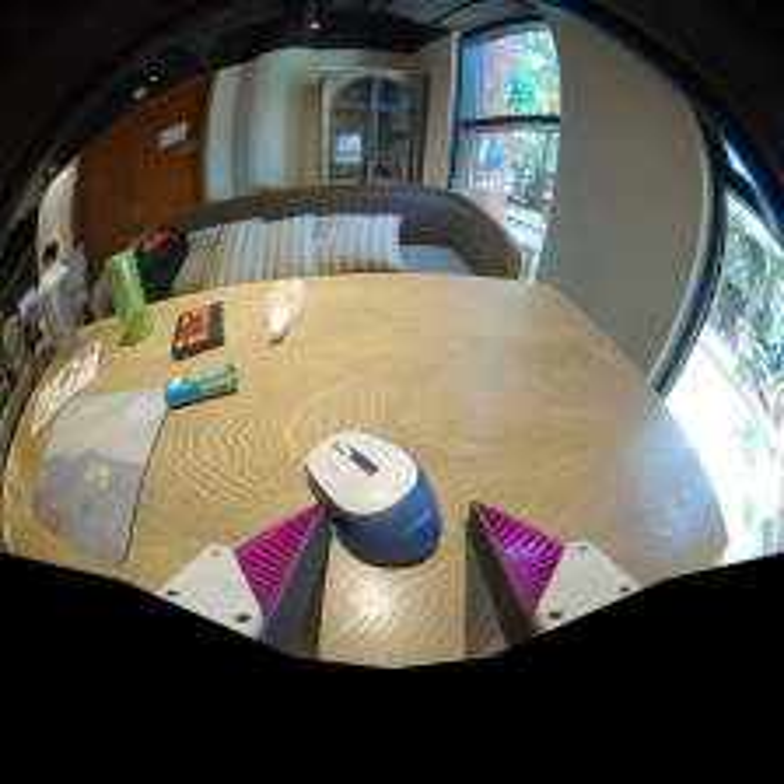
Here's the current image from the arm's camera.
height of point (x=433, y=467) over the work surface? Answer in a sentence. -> Relative to the work surface, the height of point (x=433, y=467) is 0.0 inches.
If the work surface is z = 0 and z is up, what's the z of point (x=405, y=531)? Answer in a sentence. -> Relative to the work surface, the height of point (x=405, y=531) is 1.1 inches.
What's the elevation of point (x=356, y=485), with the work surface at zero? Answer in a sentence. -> Point (x=356, y=485) is 1.3 inches above the work surface.
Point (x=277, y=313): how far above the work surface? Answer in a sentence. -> Point (x=277, y=313) is 0.9 inches above the work surface.
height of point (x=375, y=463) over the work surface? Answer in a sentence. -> Point (x=375, y=463) is 1.4 inches above the work surface.
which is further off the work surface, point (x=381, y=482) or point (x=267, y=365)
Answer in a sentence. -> Of point (x=381, y=482) and point (x=267, y=365), point (x=381, y=482) is higher.
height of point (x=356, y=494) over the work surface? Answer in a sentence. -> Measured up from the work surface, point (x=356, y=494) is at 1.4 inches.
